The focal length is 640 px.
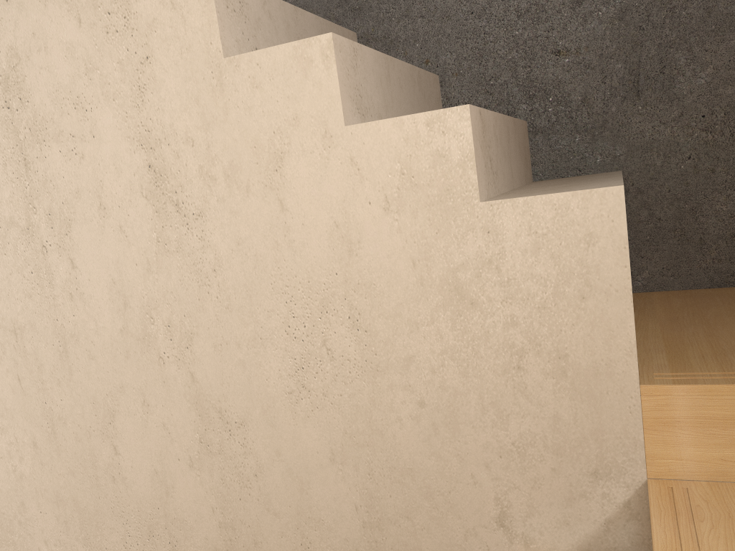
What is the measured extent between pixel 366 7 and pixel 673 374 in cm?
144

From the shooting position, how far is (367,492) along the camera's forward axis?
1395 mm

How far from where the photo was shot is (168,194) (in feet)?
4.73

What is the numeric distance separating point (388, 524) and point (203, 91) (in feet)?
3.34

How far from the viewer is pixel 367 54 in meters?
1.41

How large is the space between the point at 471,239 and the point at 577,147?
0.83 metres

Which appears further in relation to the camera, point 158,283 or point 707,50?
point 707,50

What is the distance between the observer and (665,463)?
3.79 feet

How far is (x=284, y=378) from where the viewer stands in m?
1.42

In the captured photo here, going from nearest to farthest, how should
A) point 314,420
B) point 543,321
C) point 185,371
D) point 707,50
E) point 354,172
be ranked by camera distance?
1. point 543,321
2. point 354,172
3. point 314,420
4. point 185,371
5. point 707,50

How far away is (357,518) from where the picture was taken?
4.65 ft

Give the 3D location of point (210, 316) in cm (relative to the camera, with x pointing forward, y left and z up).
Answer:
(146, 36, -9)

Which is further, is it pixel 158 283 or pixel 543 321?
pixel 158 283

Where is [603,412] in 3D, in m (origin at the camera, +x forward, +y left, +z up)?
(1.18, -0.44, -0.25)

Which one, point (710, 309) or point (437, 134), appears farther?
point (710, 309)

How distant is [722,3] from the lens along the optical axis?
65.6 inches

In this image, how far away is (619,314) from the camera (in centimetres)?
114

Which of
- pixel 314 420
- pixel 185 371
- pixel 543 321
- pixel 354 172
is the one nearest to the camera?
pixel 543 321

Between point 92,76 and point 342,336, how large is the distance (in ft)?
2.72

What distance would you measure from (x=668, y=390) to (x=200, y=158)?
104cm

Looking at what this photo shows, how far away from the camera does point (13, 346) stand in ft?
5.63

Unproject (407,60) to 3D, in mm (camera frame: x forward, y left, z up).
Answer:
(1991, -125, 672)

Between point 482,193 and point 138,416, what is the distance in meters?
1.02
